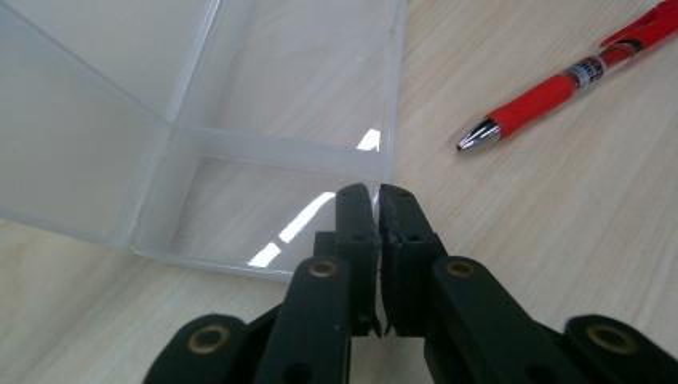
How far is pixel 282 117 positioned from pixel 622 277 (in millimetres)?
138

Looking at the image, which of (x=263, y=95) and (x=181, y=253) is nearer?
(x=181, y=253)

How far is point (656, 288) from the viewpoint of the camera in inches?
4.73

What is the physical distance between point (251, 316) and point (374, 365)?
4.3 centimetres

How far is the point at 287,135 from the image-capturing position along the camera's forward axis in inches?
5.43

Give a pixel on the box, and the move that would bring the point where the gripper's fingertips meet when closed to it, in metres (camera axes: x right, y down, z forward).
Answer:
[280, 104], offset (-0.034, -0.043, 0.029)

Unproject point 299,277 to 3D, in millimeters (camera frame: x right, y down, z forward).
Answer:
(-8, 17, 68)

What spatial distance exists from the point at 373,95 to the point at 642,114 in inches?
4.52

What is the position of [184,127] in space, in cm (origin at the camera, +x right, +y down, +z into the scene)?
(-6.2, -2.6, 13.8)

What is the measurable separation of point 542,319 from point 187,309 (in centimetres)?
11.9

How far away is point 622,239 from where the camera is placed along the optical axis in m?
0.126

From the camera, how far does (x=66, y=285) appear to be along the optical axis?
0.116 metres

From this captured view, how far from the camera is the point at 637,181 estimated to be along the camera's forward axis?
13.5cm

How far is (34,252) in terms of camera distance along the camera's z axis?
0.120 m

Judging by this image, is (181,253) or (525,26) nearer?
(181,253)

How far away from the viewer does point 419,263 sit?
0.075 metres

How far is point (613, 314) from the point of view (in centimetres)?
11.7

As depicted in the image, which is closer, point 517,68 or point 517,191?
point 517,191
